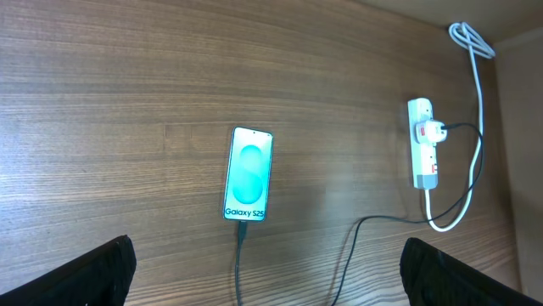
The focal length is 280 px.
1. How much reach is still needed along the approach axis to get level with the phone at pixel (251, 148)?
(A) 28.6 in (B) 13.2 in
(B) 13.2 in
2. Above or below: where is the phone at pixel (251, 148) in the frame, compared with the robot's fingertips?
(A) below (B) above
(B) above
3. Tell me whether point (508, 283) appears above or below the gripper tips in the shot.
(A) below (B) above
(A) below
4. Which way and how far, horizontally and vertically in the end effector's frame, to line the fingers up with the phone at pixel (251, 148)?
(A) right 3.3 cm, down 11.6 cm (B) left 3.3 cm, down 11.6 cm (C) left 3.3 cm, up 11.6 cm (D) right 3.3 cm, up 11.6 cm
(B) left 3.3 cm, down 11.6 cm
